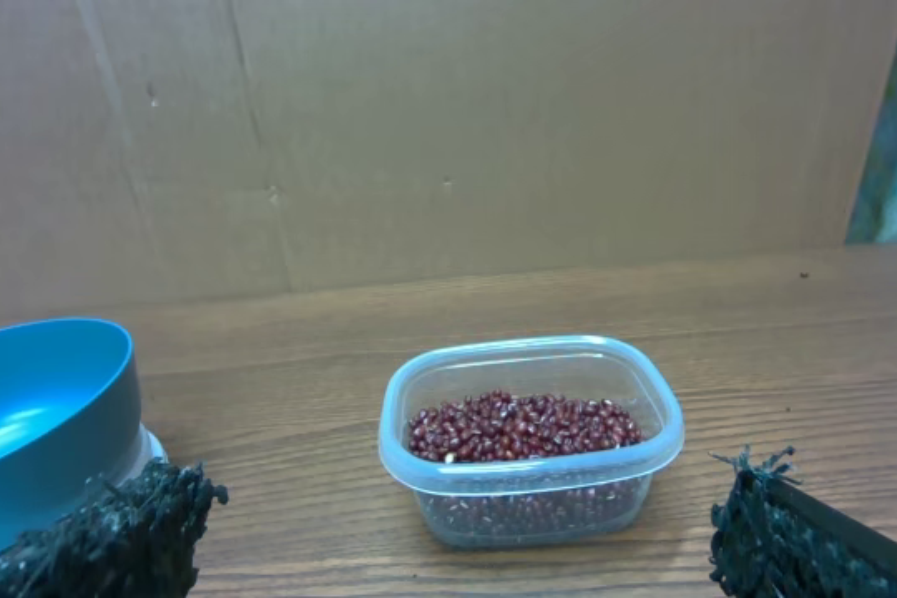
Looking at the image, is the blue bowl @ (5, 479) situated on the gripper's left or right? Left
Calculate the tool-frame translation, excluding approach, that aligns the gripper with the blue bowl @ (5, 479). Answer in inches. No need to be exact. Left: 8 inches; down: 4 inches
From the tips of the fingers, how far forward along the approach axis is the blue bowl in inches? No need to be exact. Roughly 4 inches
